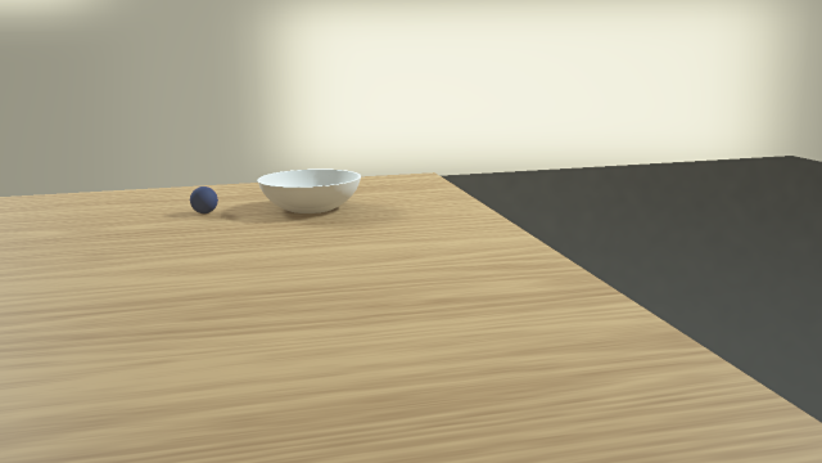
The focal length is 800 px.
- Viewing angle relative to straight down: 76°
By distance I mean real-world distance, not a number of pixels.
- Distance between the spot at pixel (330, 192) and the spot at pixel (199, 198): 191 mm
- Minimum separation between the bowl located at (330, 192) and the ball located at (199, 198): 63 mm
